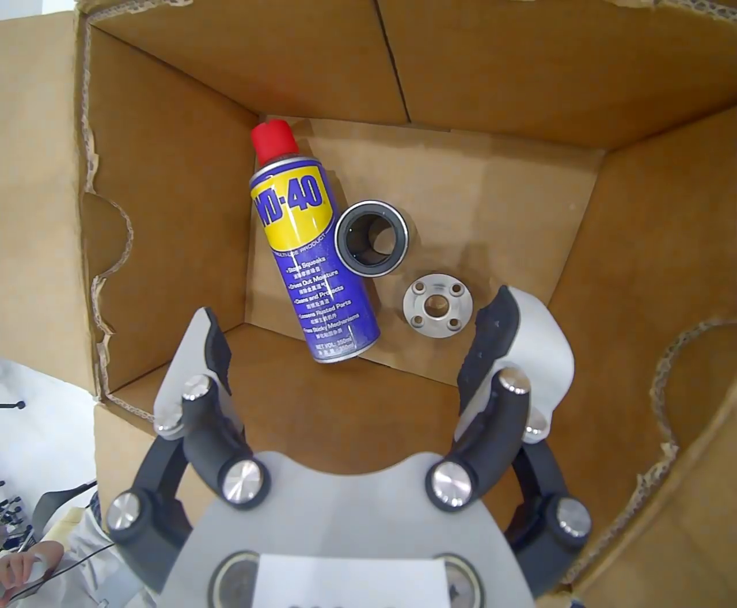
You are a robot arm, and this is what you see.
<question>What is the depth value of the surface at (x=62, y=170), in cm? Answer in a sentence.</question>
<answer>Its depth is about 13.3 cm.</answer>
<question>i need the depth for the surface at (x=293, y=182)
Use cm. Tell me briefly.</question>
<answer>Roughly 19.1 cm from the viewpoint.</answer>
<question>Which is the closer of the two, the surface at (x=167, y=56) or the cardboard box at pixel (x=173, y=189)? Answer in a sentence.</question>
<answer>The nearer one is the surface at (x=167, y=56).</answer>
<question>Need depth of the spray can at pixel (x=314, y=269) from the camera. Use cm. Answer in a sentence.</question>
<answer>That's 20.3 cm.</answer>
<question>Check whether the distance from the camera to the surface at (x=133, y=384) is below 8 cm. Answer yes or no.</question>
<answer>no</answer>
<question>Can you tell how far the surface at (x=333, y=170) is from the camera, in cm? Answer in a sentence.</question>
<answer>That's 25.0 cm.</answer>
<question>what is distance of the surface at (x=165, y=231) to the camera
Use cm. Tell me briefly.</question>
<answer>Roughly 19.5 cm from the viewpoint.</answer>
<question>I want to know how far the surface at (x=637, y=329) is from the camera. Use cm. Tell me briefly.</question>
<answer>Roughly 12.3 cm from the viewpoint.</answer>
